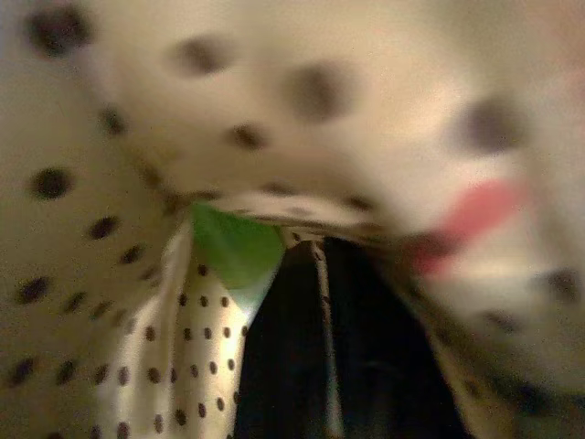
1. Please compare the spot at (571, 23) and the spot at (348, 260) and say which is nearer to the camera.
the spot at (571, 23)
2. Estimate depth: the spot at (395, 302). In metres, please. Round it.
0.07 m
3. Camera distance of the spot at (360, 263), in metres? Round it.
0.07 m
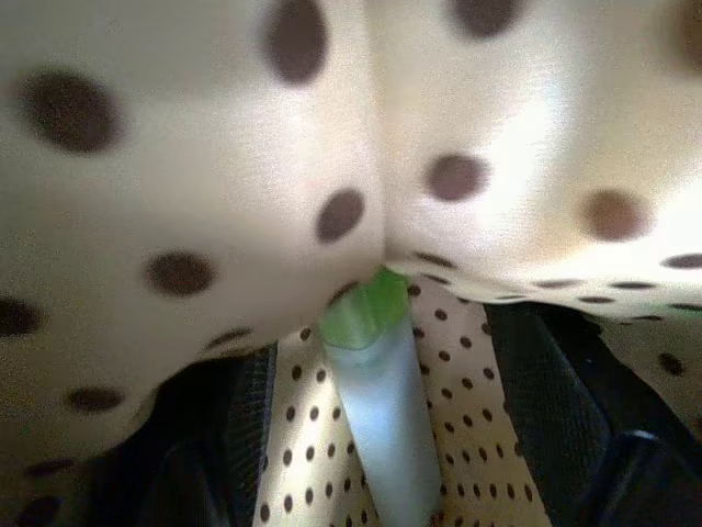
4. Estimate depth: the spot at (285, 314). In metres, please. Round it.
0.06 m
5. Camera distance of the spot at (205, 26), in metres? Round it.
0.04 m
